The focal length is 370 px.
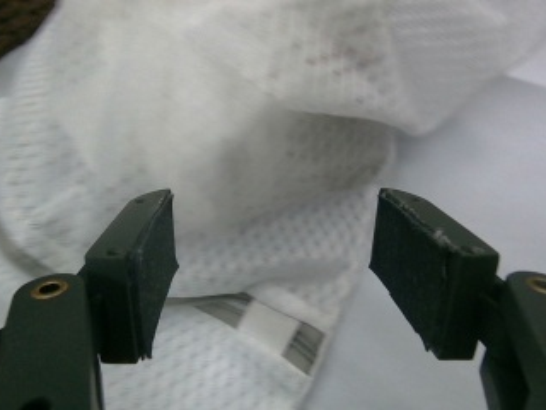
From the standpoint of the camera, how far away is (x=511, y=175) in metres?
0.200

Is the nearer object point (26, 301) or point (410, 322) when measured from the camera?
point (26, 301)

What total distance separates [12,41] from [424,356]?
0.403 m

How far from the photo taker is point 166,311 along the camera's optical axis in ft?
0.558

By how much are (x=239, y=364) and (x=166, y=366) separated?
0.033 metres

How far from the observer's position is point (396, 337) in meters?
0.157

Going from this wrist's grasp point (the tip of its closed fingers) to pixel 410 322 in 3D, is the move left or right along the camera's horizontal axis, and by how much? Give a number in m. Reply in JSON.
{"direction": "right", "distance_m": 0.029}

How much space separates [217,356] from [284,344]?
0.029 meters

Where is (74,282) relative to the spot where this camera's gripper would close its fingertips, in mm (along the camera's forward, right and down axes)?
(-45, -40, 8)

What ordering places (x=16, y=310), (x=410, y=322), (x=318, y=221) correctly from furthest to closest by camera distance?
(x=318, y=221)
(x=410, y=322)
(x=16, y=310)

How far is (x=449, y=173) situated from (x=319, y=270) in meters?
0.093

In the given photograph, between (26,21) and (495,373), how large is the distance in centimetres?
42.0

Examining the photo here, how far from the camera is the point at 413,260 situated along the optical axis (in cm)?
8.6

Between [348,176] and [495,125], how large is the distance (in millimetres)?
106

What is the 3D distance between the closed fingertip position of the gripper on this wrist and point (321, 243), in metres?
0.064

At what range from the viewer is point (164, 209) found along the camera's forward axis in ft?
0.308

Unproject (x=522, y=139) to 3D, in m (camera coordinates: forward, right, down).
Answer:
(0.212, 0.138, -0.036)

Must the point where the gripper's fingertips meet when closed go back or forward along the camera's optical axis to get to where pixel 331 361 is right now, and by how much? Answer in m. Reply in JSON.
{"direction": "forward", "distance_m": 0.042}

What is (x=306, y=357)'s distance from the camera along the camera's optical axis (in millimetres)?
153

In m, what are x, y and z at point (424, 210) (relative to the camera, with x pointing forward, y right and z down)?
(0.090, 0.036, 0.001)

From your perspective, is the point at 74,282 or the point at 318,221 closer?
the point at 74,282

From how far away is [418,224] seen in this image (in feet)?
0.277

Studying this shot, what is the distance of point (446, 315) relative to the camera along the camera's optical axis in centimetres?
7.5

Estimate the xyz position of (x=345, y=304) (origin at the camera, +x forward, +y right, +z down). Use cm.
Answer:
(16.6, 3.2, 4.4)

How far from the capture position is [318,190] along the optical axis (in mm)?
176

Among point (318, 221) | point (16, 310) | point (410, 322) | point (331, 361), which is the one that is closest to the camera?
point (16, 310)
